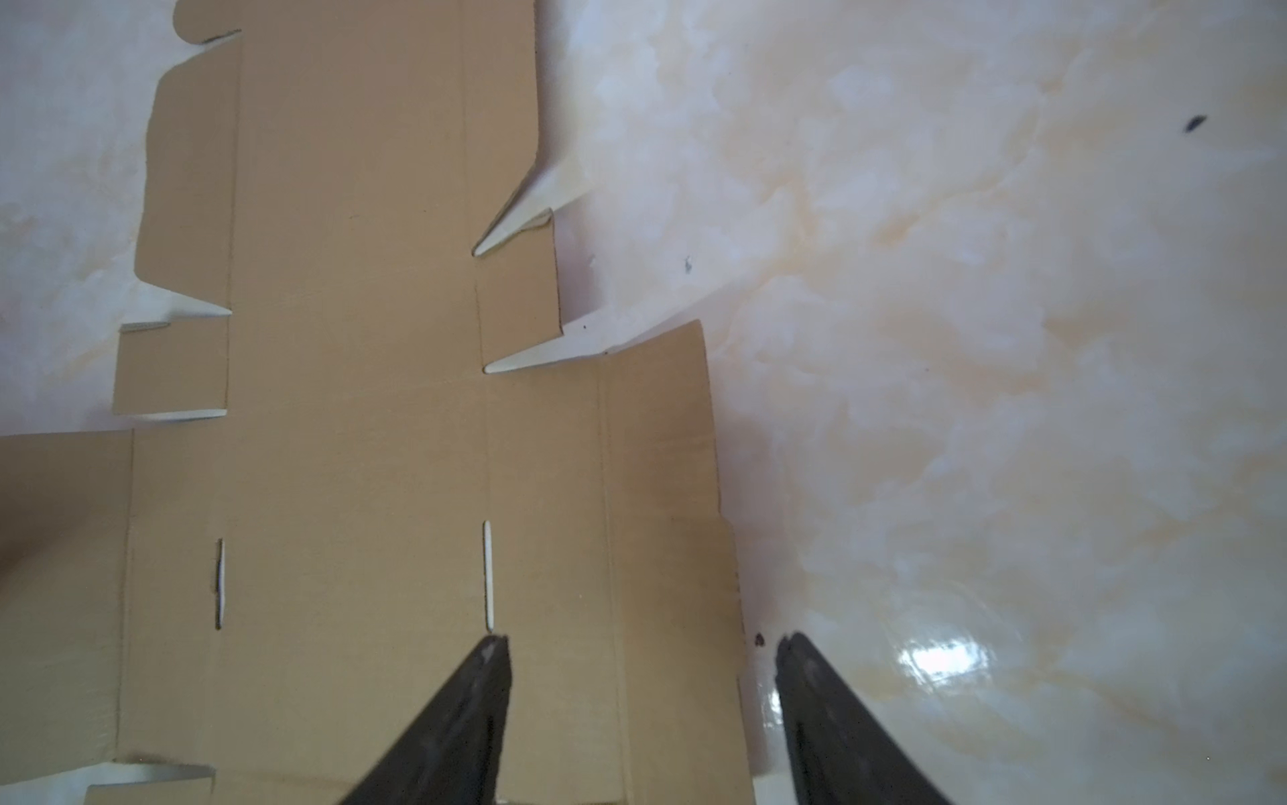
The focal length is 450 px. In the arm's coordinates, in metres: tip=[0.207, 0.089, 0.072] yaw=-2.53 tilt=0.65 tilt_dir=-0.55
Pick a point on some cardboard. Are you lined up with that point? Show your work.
Cardboard: at (310, 507)
Going straight down, the gripper lands at: (686, 587)
Error right in the picture ~ -0.173 m
Error up in the picture ~ 0.020 m
Picture right, in the arm's axes = (cos(yaw), sin(yaw)) = (cos(-2.53), sin(-2.53)) = (-0.819, -0.574)
Picture up, in the arm's axes = (-sin(yaw), cos(yaw)) = (0.574, -0.819)
Move = error right * picture right + error up * picture up = -0.173 * (-0.819, -0.574) + 0.020 * (0.574, -0.819) = (0.153, 0.083) m
New position = tip + move = (0.207, 0.089) + (0.153, 0.083) = (0.360, 0.172) m
Length of the move = sqrt(0.153**2 + 0.083**2) = 0.174 m
Lined up (within 0.02 m)? 0.174 >= 0.02, so no
